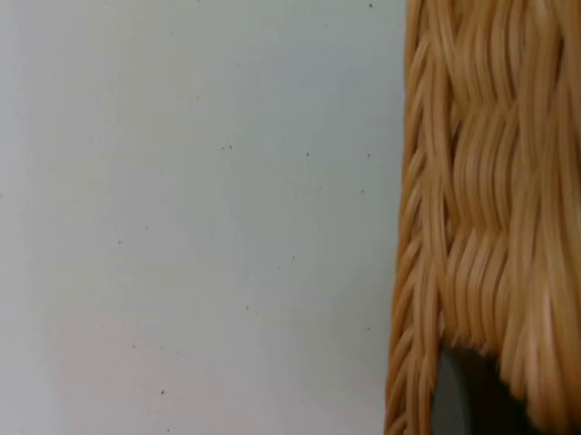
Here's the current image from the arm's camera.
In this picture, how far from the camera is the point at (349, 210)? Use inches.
9.2 inches
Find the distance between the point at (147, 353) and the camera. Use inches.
7.8 inches
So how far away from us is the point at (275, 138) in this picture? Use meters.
0.215 meters
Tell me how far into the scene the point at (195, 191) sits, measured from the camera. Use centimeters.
20.2 centimeters
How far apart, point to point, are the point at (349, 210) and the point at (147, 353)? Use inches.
3.8 inches
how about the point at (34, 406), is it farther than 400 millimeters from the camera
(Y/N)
N
